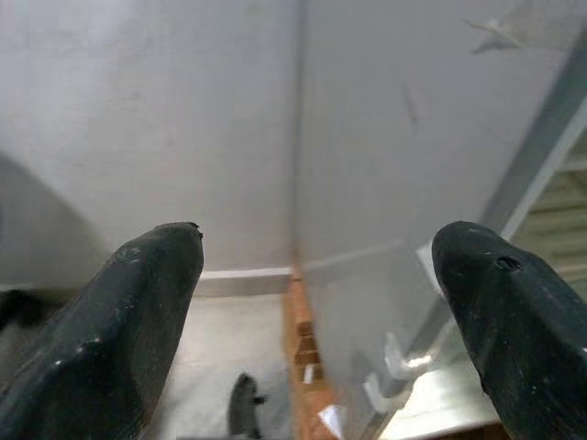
How far does the spot at pixel (195, 276) lie from the point of view of this shot? (in meters) Just the number.
Answer:
0.10
Say how far the spot at pixel (149, 125) is from the grey wall seen at (183, 120). (in meters) Just the number.
Answer:
0.06
What distance is the grey wall seen at (183, 120) from the camera at? (in meters) Just the number.
Answer:
0.62
Guess how far the spot at pixel (408, 390) is from the lens. (in meters) Just the number.
Answer:
0.33
Let me know the depth of the spot at pixel (40, 62). (in meters) Just the number.
Answer:
0.53
What depth does the camera see the spot at pixel (48, 49) at? (in meters) Just the number.
Answer:
0.52
